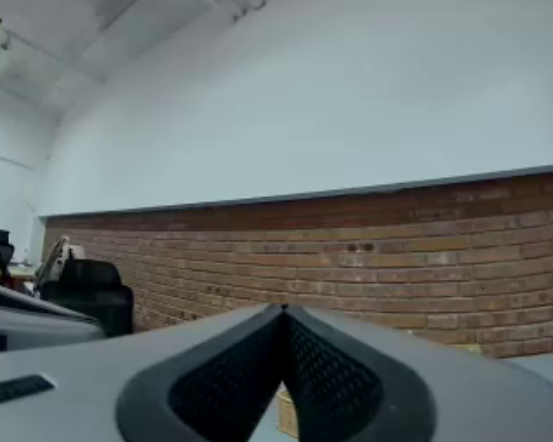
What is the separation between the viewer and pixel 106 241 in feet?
7.089

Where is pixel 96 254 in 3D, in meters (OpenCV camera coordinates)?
(-1.683, 0.357, 2.233)

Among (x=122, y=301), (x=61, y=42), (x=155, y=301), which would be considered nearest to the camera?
(x=122, y=301)

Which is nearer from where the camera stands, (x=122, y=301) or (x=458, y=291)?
(x=458, y=291)

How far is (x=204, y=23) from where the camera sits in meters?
1.735

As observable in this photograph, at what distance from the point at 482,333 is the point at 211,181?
4.583 feet

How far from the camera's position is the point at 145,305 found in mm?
1744

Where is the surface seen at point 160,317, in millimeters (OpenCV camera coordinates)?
(-754, 644, 1640)

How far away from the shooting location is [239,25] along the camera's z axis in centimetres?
149.7

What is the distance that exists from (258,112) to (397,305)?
3.634ft

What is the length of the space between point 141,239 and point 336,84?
1.687 meters

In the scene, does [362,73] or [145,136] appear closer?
[362,73]

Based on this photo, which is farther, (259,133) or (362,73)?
(259,133)

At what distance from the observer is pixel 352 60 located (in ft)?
3.396

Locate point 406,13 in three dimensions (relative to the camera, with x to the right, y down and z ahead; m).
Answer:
(0.609, -0.962, 0.914)

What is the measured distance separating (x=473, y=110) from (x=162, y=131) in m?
1.827

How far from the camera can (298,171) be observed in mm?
1111

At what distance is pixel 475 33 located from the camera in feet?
2.447

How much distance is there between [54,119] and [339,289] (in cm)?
498.8

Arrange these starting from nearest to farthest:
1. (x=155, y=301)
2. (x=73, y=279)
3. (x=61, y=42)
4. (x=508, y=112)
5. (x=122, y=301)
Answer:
(x=508, y=112)
(x=73, y=279)
(x=122, y=301)
(x=155, y=301)
(x=61, y=42)

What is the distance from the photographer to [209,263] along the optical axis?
148.2 centimetres

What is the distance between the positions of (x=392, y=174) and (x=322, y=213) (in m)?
0.372

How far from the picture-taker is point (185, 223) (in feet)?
5.337
